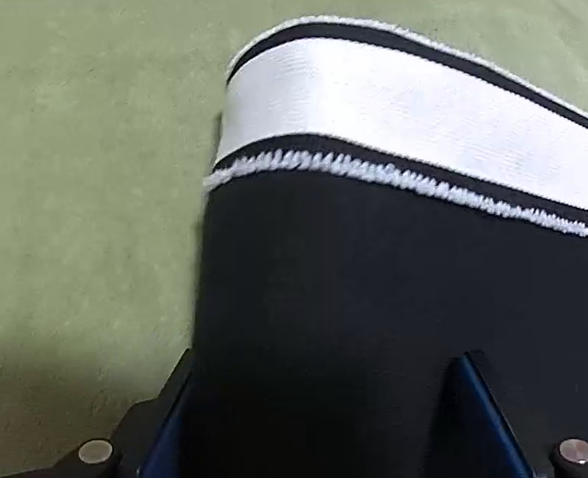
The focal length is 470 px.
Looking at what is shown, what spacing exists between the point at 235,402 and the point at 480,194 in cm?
8.0

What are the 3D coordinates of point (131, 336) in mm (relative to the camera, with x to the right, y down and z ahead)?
(-42, 25, 114)

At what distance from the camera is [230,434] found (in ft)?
0.30

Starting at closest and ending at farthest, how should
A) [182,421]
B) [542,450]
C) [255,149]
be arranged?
1. [542,450]
2. [182,421]
3. [255,149]

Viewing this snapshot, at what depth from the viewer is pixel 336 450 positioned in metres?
0.09

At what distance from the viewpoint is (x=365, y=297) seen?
101 millimetres

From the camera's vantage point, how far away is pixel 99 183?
130mm

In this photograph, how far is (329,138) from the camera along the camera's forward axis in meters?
0.11

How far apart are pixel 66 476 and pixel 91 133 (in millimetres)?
105

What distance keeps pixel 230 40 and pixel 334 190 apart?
0.09 metres

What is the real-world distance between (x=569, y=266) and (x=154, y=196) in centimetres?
12.0

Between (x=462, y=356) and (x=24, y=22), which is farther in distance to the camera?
(x=24, y=22)

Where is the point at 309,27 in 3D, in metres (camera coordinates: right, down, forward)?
(0.003, -0.057, 0.118)

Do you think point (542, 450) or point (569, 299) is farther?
point (569, 299)

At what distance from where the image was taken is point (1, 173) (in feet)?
0.41

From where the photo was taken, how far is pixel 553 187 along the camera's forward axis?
12.1 centimetres

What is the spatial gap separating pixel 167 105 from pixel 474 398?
124 mm

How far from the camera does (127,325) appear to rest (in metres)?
0.12

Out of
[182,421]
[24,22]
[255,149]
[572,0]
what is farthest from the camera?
[572,0]

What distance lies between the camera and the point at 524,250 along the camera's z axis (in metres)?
0.12

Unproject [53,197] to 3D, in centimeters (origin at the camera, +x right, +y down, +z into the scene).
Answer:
(-7.1, -1.2, 12.5)

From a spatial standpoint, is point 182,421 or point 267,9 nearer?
point 182,421

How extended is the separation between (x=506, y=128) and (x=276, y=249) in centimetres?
7.5
